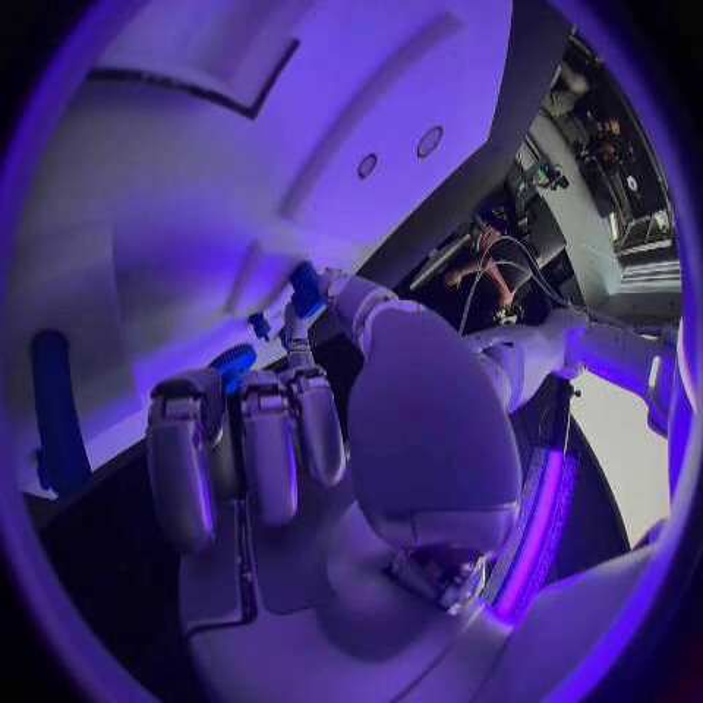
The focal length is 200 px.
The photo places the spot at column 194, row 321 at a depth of 9.8 centimeters.
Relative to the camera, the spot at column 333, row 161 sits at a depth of 7.1 centimeters.
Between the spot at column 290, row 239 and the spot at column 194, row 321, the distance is 7.0 centimeters.
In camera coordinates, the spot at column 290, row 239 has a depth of 10.4 centimeters.
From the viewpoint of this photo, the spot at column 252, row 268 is 10.0 centimeters away.
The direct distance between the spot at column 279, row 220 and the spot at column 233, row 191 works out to 3.1 centimeters.
